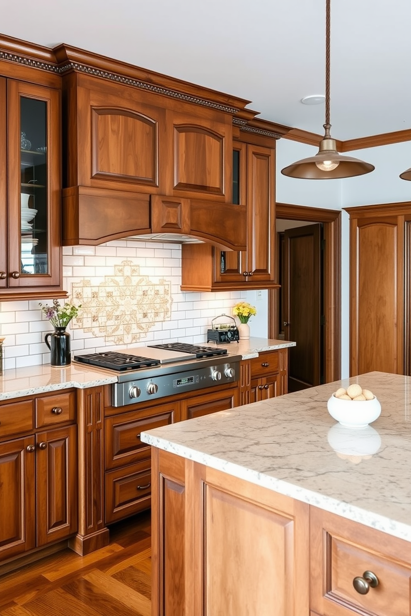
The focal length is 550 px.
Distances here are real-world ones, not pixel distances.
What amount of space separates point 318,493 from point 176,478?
2.01 ft

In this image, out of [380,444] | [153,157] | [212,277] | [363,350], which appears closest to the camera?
[380,444]

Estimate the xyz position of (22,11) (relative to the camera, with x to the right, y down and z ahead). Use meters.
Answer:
(-0.87, -1.42, 2.62)

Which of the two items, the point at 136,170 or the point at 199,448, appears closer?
the point at 199,448

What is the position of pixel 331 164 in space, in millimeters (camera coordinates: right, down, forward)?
(497, -567, 2168)

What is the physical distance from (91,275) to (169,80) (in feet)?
4.49

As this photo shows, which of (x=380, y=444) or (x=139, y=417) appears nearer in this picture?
(x=380, y=444)

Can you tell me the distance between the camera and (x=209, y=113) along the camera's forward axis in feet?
12.6

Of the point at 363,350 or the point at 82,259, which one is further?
the point at 363,350

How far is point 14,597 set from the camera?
263 centimetres

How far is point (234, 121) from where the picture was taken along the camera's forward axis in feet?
13.8

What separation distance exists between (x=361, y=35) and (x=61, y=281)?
7.07 ft

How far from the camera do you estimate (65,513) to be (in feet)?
9.83

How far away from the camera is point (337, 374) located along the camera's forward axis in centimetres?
571

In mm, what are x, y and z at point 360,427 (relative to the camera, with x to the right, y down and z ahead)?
(564, 433, 1995)

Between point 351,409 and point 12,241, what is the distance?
2039mm

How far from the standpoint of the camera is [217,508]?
1748mm

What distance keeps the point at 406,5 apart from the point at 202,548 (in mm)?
2582

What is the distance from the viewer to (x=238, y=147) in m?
4.33

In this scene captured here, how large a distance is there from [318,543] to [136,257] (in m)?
2.83

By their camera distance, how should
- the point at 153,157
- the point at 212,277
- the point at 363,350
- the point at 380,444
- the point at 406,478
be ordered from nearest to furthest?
the point at 406,478 < the point at 380,444 < the point at 153,157 < the point at 212,277 < the point at 363,350

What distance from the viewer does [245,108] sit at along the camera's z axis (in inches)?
164

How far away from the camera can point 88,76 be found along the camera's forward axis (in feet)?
10.4
